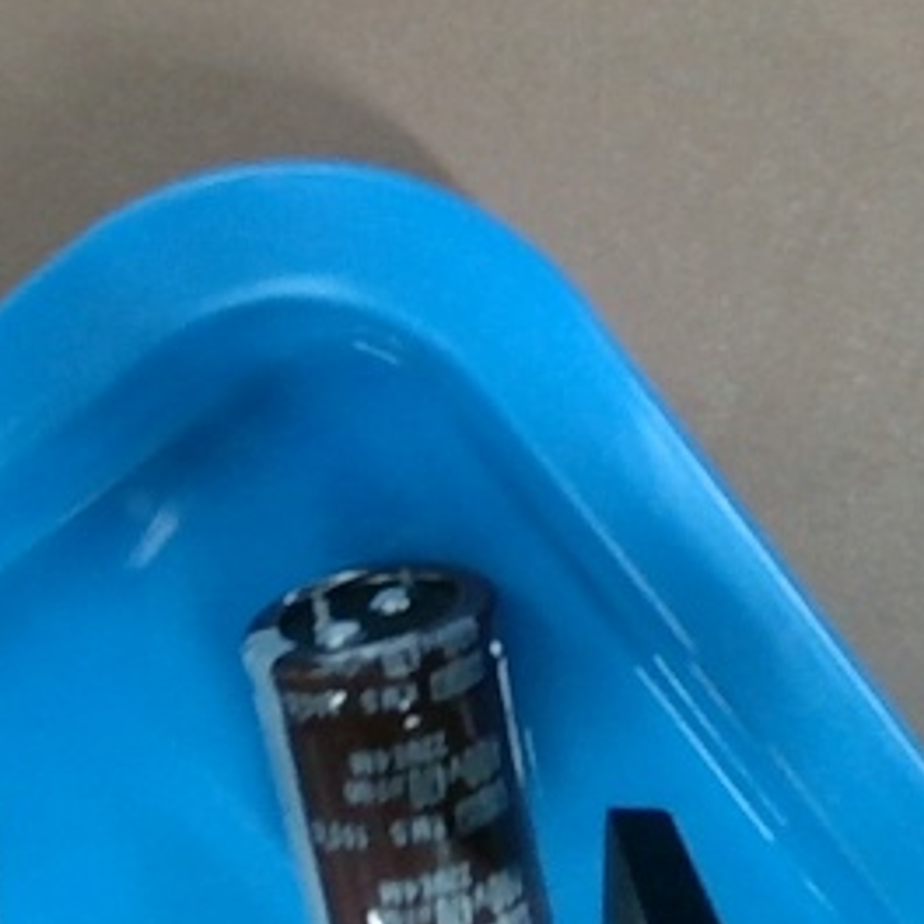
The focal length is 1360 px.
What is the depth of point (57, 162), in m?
0.167
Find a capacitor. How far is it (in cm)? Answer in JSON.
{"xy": [379, 666], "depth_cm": 14.8}
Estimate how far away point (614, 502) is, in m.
0.138
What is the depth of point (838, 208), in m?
0.160
